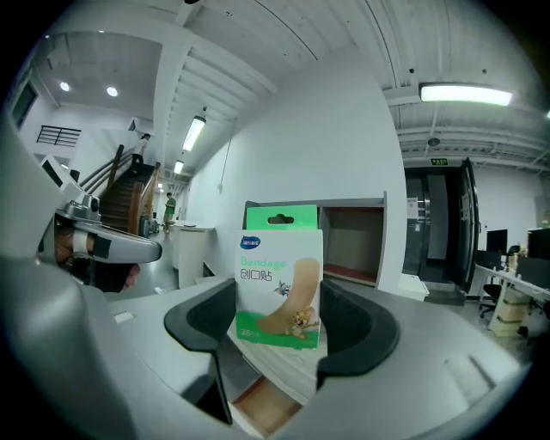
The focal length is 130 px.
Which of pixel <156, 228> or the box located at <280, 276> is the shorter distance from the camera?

box located at <280, 276>

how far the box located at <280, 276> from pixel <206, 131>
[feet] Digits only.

10.6

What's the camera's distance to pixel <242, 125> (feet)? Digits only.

5.3

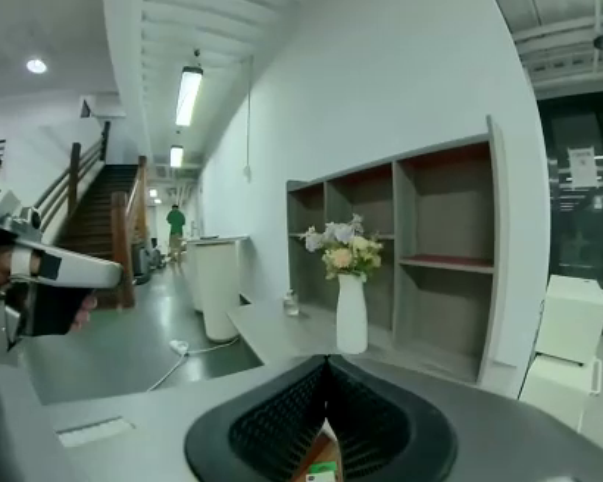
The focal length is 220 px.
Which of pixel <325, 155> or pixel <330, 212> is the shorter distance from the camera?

pixel <330, 212>

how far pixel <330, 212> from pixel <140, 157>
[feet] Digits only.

14.6

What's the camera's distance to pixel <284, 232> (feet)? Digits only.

4.6

